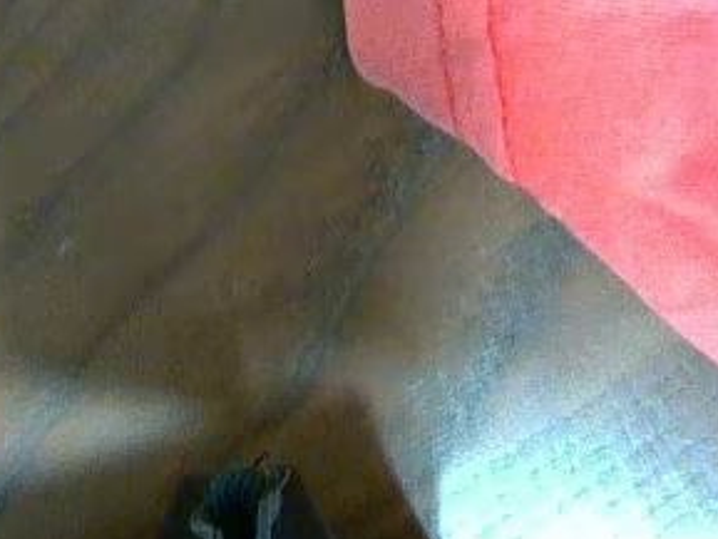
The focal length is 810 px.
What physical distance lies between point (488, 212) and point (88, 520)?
0.073 m

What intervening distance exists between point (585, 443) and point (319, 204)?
1.91 inches

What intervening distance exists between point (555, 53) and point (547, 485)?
5.8 centimetres

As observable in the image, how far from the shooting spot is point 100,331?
11.1 centimetres

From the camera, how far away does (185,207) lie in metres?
0.108

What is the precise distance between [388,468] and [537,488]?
0.067 ft

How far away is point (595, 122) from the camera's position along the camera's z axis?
101 mm

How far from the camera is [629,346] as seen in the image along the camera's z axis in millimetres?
113

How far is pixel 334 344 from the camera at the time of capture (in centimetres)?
11.2

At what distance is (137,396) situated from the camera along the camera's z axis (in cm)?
11.3

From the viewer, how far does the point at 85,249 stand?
0.356ft

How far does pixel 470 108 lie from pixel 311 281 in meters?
0.031

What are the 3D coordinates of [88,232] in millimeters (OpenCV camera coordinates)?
(-38, -5, 108)

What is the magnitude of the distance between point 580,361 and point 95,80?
0.075m

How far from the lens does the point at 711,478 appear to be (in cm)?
11.7

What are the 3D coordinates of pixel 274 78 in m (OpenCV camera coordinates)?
(-0.011, -0.025, 0.105)

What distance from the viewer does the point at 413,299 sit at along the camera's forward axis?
11.1 centimetres

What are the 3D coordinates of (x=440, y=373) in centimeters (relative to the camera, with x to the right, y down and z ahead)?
(1.1, 1.4, 11.3)
